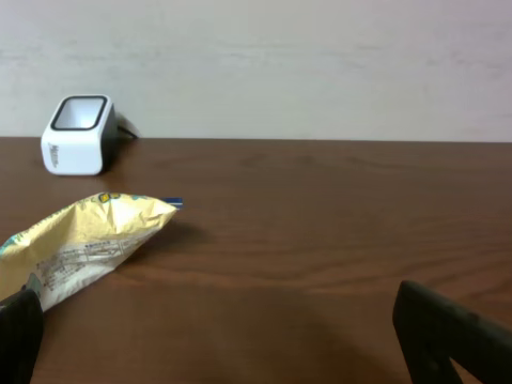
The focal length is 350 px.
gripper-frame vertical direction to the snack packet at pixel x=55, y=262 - Down.
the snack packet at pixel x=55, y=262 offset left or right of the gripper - Left: 5 inches.
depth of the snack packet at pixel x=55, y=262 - 11 inches.
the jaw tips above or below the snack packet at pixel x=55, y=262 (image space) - Below.
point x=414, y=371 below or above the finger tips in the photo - Below.
